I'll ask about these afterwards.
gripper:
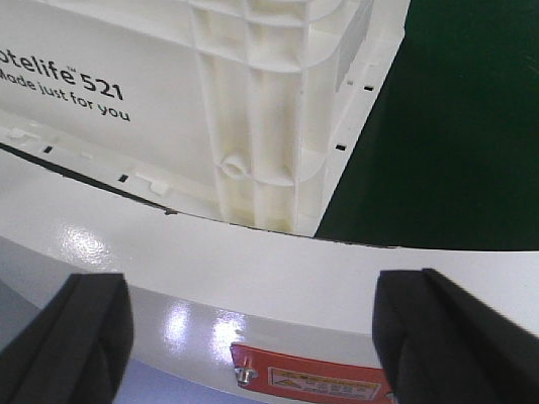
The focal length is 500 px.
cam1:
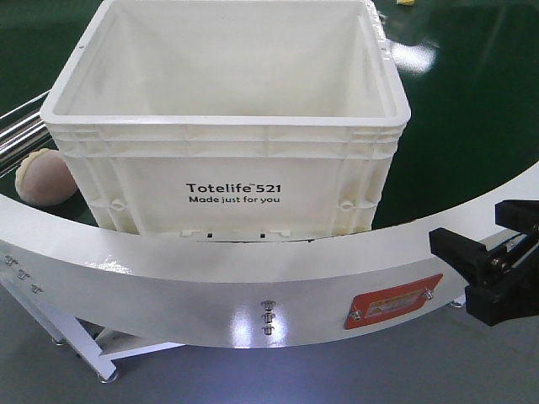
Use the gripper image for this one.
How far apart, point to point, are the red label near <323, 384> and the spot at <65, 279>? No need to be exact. Approx. 21 centimeters
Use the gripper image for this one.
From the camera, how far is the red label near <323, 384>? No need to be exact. Approx. 40 centimeters
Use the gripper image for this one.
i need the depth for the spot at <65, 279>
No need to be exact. Approx. 35 centimeters
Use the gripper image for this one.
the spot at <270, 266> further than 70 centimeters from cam No
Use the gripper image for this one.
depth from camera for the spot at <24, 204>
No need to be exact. Approx. 35 centimeters
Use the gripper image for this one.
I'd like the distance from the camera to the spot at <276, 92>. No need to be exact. Approx. 25 centimeters
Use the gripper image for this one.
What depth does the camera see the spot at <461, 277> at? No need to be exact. Approx. 32 centimeters
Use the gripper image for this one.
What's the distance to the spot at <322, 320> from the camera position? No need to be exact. Approx. 31 centimeters
